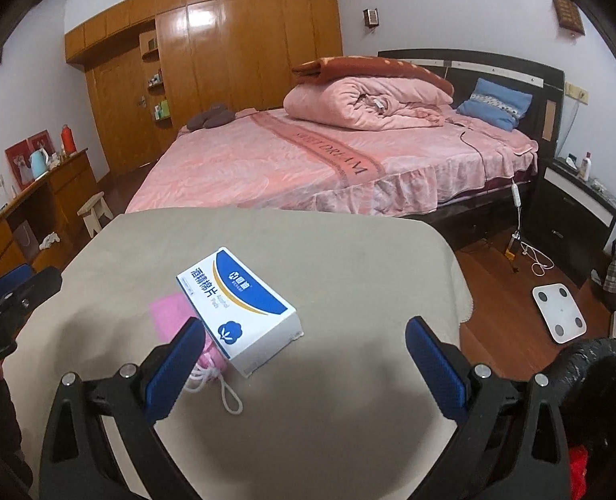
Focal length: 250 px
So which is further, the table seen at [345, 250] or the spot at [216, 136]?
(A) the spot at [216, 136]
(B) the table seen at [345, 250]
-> A
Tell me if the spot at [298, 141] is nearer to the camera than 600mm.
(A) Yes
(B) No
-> B
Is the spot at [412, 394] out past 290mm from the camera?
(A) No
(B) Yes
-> A
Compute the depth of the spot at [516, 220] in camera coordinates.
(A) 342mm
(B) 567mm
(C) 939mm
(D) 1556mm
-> C
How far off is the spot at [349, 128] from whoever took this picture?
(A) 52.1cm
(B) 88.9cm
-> B
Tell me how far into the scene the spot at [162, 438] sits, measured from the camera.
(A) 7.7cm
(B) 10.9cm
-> B
